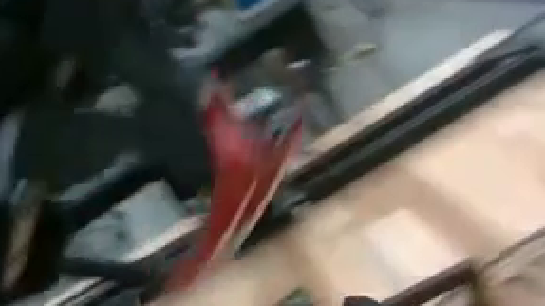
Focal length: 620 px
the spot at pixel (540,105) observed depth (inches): 26.2
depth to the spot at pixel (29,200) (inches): 7.8
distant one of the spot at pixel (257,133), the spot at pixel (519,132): spot at pixel (519,132)
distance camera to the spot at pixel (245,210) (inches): 7.7
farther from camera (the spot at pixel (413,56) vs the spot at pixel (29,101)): spot at pixel (413,56)
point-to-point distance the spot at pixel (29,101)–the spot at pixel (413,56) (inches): 139.1
